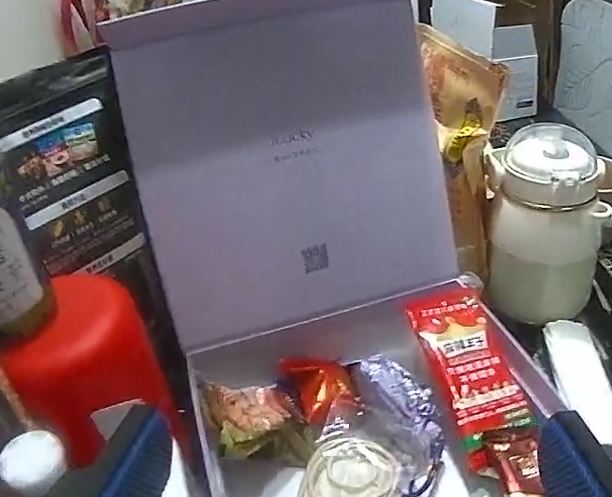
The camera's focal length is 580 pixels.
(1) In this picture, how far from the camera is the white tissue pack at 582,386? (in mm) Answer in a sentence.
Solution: In camera coordinates, the white tissue pack at 582,386 has a depth of 379 millimetres.
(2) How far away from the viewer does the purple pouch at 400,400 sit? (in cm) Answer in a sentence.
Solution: Relative to the camera, the purple pouch at 400,400 sits at a depth of 37 centimetres.
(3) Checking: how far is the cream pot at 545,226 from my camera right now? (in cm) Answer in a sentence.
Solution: The cream pot at 545,226 is at a depth of 41 centimetres.
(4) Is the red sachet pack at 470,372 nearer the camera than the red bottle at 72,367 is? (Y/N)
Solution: N
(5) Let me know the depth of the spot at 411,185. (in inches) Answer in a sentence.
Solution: The range from the camera to the spot at 411,185 is 17 inches.
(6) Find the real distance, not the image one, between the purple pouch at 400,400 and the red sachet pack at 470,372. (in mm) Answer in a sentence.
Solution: Taking depth into account, the purple pouch at 400,400 and the red sachet pack at 470,372 are 52 millimetres apart.
